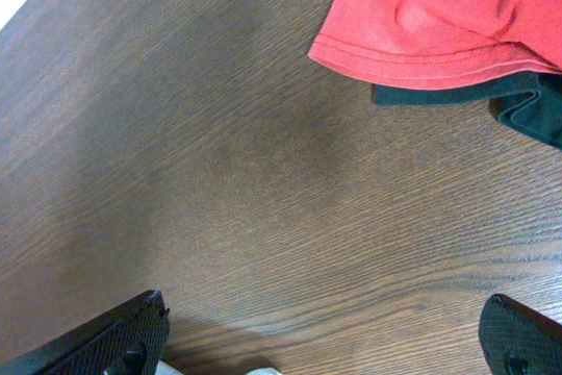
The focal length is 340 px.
how far r the fingers from the dark green garment at (542, 108)
No need to be exact. Tell me briefly.

173 mm in a straight line.

How much do the fingers need to go left or right to get in line with the red garment at (425, 45)? No need to be exact. Tell me briefly.

Close to 62 mm right.

How big a vertical shift, in the tool frame, aims the gripper at the red garment at (425, 45)? No need to be exact. Tell me briefly.

64 mm up in the tool frame.

